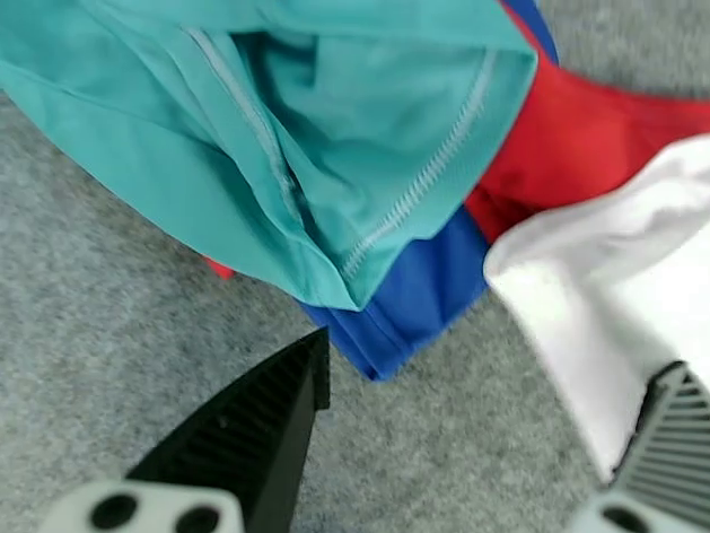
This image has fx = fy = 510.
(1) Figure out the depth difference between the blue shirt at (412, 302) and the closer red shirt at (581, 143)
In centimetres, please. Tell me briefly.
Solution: Around 2.7 cm deeper.
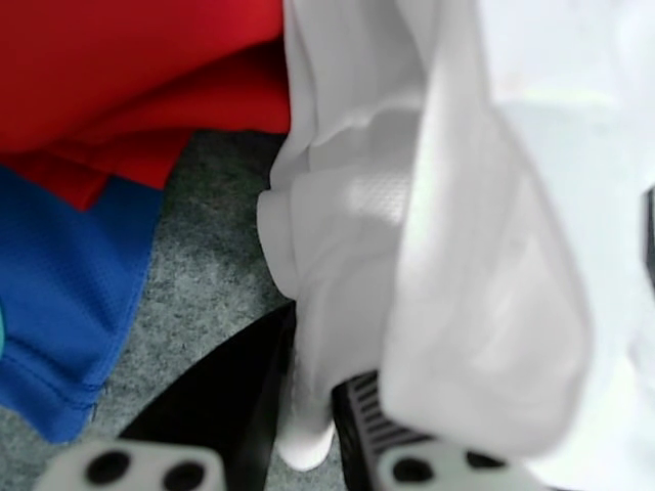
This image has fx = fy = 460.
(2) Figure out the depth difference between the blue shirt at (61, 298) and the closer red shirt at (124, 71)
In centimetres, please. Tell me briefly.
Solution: Around 4.2 cm deeper.
